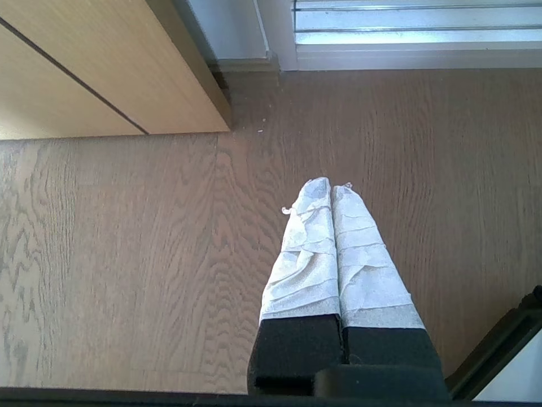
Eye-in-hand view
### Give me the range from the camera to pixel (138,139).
713 mm

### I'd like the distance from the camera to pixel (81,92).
535 mm

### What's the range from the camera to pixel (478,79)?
662 mm

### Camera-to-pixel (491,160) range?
632 mm

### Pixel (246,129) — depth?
696 mm

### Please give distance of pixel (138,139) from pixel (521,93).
715 mm

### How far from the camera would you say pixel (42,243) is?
699 mm

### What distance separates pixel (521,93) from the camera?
647 mm

